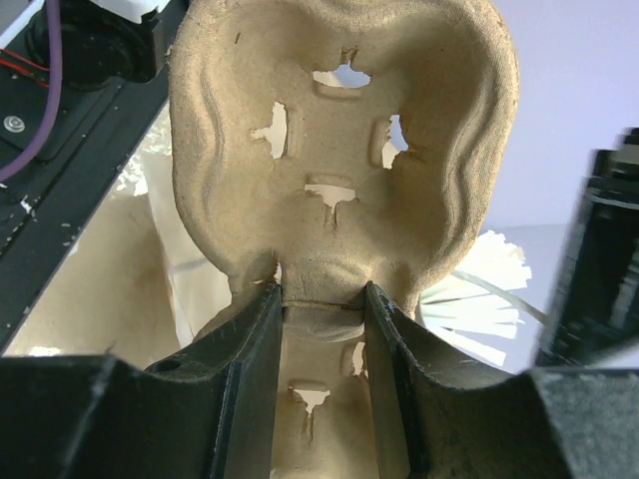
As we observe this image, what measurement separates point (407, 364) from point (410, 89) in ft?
0.329

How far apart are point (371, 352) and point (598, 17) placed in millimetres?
550

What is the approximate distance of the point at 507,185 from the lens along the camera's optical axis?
767mm

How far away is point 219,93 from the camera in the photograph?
11.6cm

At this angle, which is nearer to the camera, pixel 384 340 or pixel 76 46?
pixel 384 340

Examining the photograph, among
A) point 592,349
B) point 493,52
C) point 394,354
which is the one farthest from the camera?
point 592,349

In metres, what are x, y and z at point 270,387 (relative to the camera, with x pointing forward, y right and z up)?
(0.110, -0.016, -0.040)

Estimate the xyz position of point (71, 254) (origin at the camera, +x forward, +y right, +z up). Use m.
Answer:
(0.347, -0.229, -0.008)

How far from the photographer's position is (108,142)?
0.376 meters

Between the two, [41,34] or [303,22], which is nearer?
[303,22]

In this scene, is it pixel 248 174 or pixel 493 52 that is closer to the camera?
pixel 493 52

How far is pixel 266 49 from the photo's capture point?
0.124 m

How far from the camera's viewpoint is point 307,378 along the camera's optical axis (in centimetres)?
16.4

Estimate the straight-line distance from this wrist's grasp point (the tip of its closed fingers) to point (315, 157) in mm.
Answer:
52

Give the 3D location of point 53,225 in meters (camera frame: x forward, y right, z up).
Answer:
(0.339, -0.239, 0.018)

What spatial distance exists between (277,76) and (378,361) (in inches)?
3.92

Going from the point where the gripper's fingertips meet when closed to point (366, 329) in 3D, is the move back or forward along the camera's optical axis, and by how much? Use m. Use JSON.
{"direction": "back", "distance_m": 0.019}

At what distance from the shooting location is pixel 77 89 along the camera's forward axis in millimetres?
351

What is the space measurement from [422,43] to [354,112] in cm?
3.5

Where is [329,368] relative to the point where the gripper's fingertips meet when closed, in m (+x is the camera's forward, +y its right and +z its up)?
(0.013, 0.002, -0.033)

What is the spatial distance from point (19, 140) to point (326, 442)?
0.338 m

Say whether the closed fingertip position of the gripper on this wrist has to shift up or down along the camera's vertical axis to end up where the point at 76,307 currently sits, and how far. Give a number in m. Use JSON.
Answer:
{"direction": "down", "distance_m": 0.038}

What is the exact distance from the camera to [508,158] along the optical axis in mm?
704

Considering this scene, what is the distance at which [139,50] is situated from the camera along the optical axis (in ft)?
0.891

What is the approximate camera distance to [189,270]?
42.3cm

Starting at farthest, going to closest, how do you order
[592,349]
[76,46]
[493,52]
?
[76,46] → [592,349] → [493,52]

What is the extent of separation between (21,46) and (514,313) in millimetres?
563
